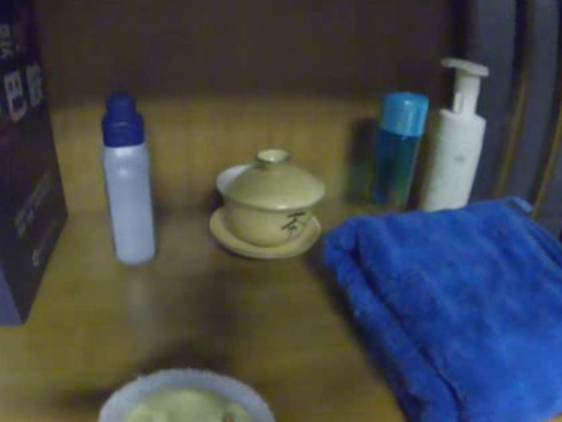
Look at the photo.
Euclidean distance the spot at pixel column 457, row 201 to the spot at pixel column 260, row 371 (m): 0.262
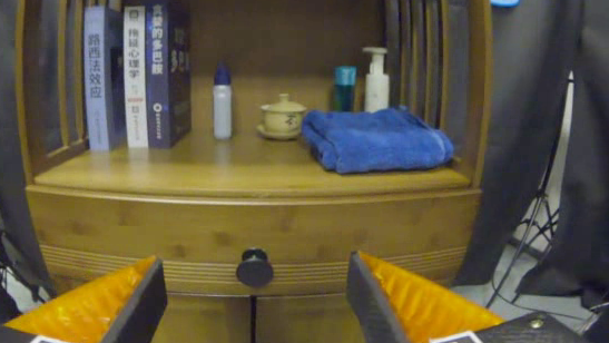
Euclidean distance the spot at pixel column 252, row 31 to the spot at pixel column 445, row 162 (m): 0.452
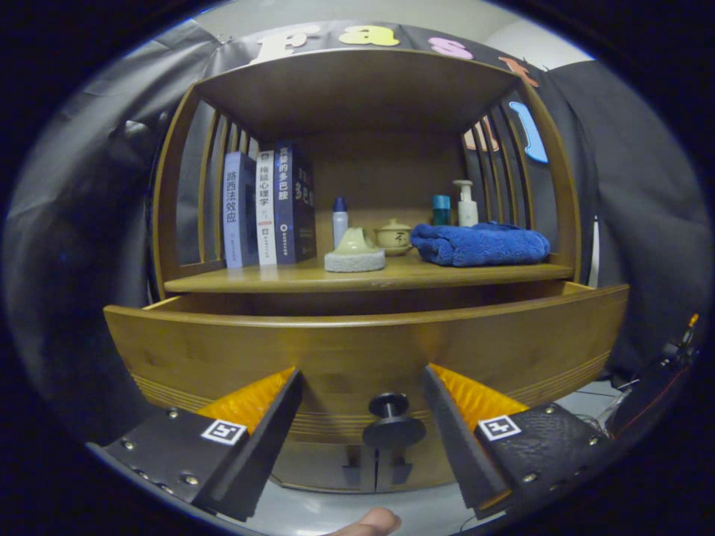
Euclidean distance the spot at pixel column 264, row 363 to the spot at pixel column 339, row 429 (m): 0.085
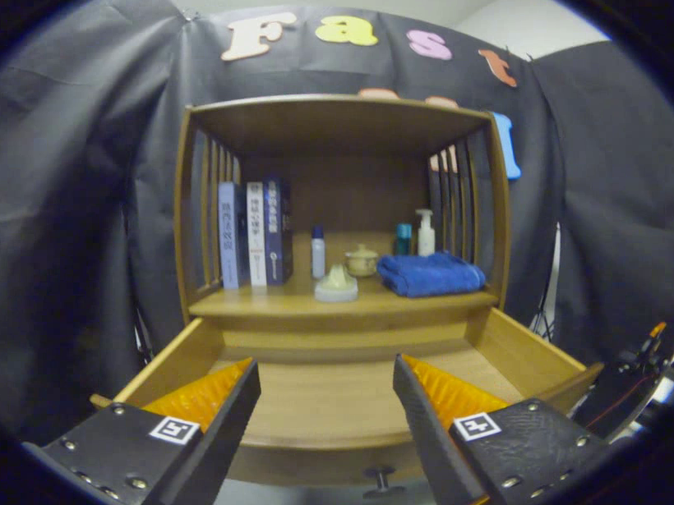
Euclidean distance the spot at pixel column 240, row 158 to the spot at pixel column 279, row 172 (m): 0.121
